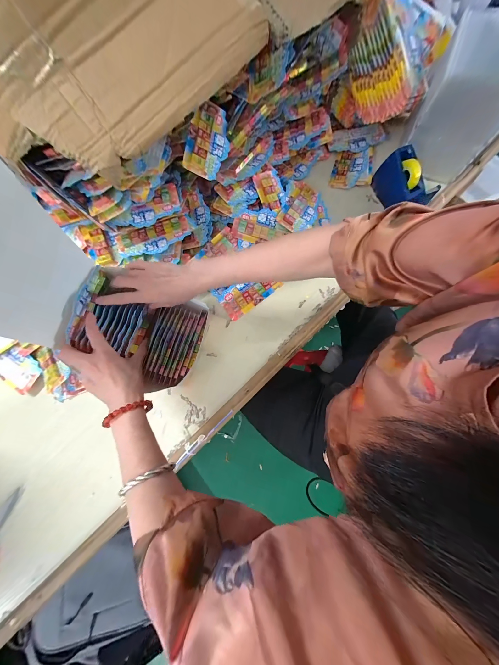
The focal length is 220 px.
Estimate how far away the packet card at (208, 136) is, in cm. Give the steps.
Edge pixels: (217, 105), (199, 176)
True size ≈ 14.4 cm
Size in pixels = √((217 − 199)² + (176 − 105)²) = 73 px
Depth = focal length × true size / size in pixels = 220 × 14.4 / 73 = 43.4 cm
